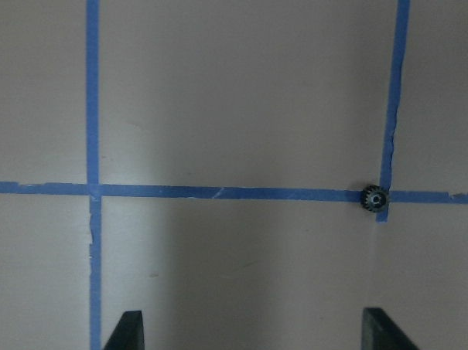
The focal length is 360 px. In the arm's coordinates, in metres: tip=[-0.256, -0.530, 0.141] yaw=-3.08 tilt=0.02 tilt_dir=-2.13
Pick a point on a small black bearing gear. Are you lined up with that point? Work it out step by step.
Small black bearing gear: pixel (374, 200)
Where the gripper would land: (236, 237)
Gap right in the image ~ 0.114 m
Gap up in the image ~ 0.030 m
Image right, in the arm's axes = (cos(yaw), sin(yaw)) = (cos(-3.08), sin(-3.08)) = (-0.998, -0.062)
Image up, in the arm's axes = (-sin(yaw), cos(yaw)) = (0.062, -0.998)
Move = gap right * image right + gap up * image up = 0.114 * (-0.998, -0.062) + 0.030 * (0.062, -0.998) = (-0.112, -0.037) m
Goal = tip + move = (-0.256, -0.530) + (-0.112, -0.037) = (-0.368, -0.567) m
Distance to move = sqrt((-0.112)**2 + (-0.037)**2) = 0.118 m
Lined up (within 0.02 m)? 0.118 >= 0.02, so no
